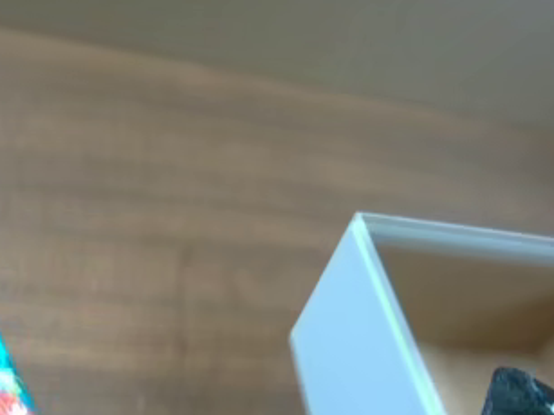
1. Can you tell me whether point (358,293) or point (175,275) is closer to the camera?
point (358,293)
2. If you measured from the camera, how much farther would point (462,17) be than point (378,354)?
approx. 0.350 meters
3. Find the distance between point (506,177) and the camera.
approx. 0.643 meters
